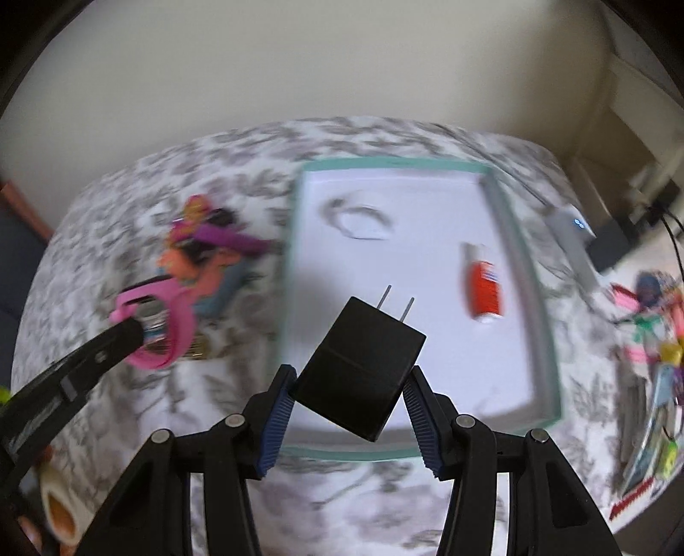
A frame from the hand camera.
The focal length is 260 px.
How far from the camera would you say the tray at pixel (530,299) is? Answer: I'd estimate 21.1 cm.
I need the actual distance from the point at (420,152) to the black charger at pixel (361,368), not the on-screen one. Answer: Approximately 32.9 cm.
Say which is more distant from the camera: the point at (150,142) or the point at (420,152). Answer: Probably the point at (150,142).
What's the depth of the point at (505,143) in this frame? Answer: Maybe 32.8 cm.
